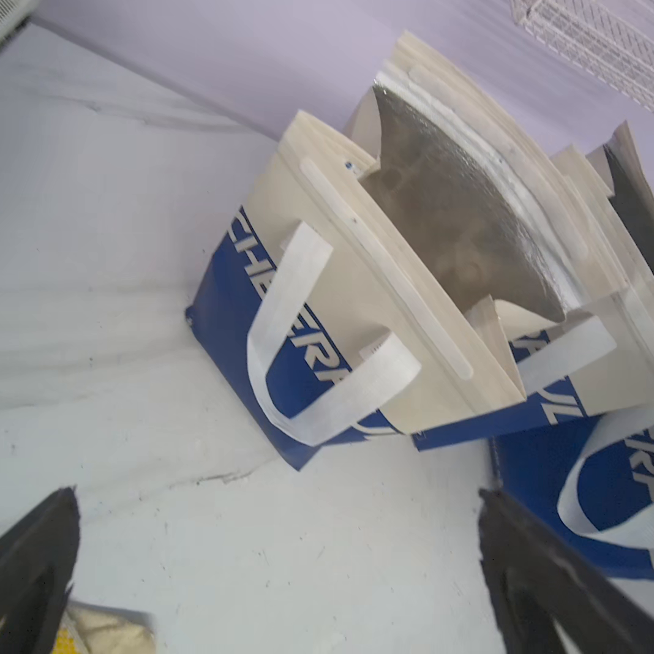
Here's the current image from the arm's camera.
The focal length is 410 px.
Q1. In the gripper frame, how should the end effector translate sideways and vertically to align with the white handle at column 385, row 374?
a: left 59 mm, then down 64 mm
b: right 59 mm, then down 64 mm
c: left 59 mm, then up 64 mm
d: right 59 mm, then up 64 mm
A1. b

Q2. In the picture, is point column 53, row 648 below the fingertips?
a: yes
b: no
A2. a

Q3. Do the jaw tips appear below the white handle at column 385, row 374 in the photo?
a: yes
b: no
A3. a

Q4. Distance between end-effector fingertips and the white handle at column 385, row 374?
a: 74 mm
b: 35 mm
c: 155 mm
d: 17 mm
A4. c

